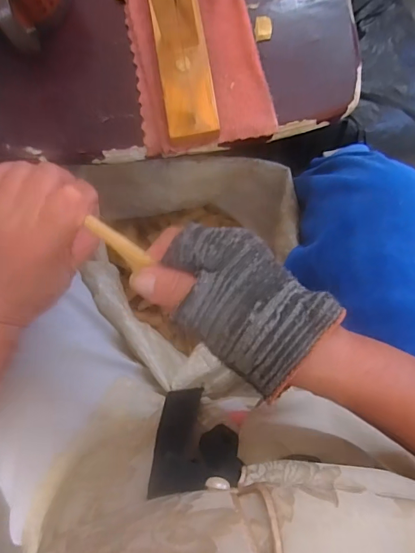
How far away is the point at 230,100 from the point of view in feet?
1.307

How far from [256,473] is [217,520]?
2.74 inches

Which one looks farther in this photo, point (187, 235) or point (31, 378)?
point (31, 378)

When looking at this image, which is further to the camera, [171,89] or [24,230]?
[171,89]

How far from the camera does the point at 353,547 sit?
0.464ft

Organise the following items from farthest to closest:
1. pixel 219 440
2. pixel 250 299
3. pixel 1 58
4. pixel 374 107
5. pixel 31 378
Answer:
1. pixel 374 107
2. pixel 1 58
3. pixel 31 378
4. pixel 219 440
5. pixel 250 299

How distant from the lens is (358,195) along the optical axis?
383mm

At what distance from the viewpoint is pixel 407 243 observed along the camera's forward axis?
0.369 meters

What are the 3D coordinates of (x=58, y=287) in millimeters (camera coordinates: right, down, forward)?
(-110, 8, 313)

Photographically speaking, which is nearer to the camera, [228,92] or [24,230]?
[24,230]

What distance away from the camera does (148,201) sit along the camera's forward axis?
563 mm

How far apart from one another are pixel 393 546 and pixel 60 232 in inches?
9.29

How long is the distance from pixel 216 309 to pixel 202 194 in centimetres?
36.8

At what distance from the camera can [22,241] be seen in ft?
0.917

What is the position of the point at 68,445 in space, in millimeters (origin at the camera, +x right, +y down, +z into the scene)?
(-125, 151, 381)

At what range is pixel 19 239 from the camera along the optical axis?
280 millimetres

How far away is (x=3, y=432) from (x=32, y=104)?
1.011 feet

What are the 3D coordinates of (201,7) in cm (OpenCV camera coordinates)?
(-0.6, -25.8, 40.7)

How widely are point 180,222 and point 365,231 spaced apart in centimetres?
32.3

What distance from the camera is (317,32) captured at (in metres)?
0.421

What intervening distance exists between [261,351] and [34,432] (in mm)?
264

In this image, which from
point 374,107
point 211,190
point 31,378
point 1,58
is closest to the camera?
point 31,378

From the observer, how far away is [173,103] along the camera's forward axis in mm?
385
